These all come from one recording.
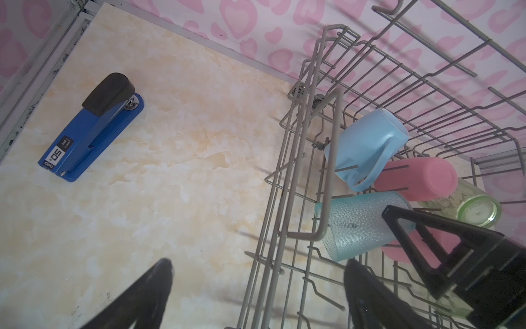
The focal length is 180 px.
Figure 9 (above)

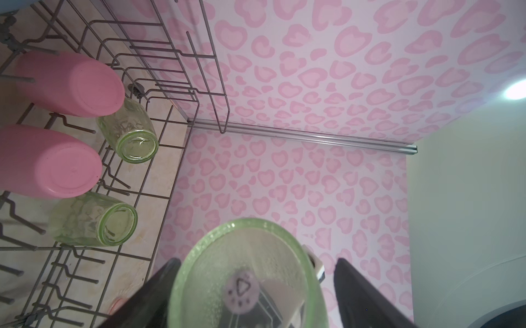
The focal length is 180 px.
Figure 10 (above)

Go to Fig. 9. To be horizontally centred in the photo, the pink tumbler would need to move left.
